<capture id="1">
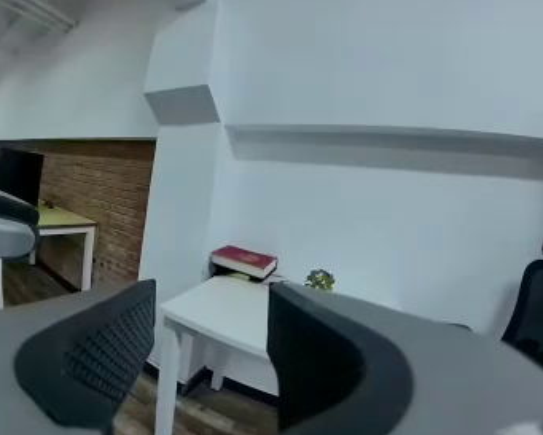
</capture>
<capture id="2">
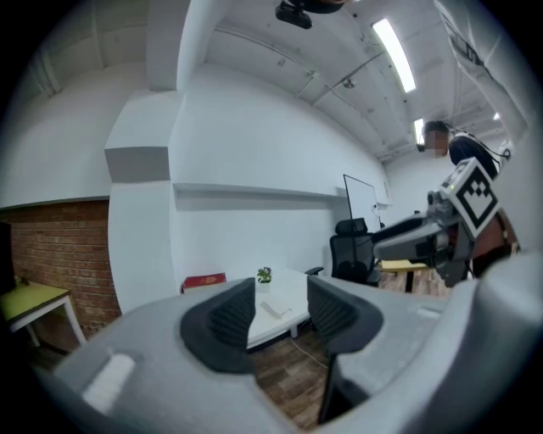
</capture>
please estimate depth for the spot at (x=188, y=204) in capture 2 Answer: That's 31.1 inches.
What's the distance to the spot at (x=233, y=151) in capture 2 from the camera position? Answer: About 33.6 inches from the camera.
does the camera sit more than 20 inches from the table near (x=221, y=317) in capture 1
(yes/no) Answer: Yes
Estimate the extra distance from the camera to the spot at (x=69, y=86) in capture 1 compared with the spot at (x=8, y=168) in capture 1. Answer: By about 12.9 inches.
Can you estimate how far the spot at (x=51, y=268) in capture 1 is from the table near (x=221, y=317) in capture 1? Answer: ~86.8 inches
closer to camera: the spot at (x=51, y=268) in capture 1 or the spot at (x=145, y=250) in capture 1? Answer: The spot at (x=145, y=250) in capture 1 is in front.
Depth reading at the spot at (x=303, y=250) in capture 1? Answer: 44.6 inches, roughly.
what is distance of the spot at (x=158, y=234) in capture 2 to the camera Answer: Depth: 21.0 inches.
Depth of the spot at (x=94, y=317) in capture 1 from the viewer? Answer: Its depth is about 2.4 inches.
